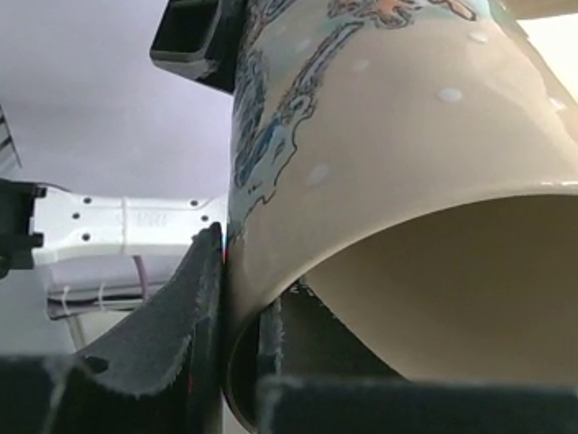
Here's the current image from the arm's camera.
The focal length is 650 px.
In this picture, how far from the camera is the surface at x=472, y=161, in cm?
Close to 9.8 centimetres.
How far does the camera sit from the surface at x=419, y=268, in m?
The surface at x=419, y=268 sits about 0.175 metres away.
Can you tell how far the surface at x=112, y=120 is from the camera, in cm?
Maybe 86.3 centimetres.
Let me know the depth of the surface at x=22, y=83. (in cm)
Roughly 83.2 centimetres from the viewpoint.
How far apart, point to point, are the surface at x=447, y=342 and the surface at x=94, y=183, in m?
Around 0.813 metres, point to point.
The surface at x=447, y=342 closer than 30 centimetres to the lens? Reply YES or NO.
YES
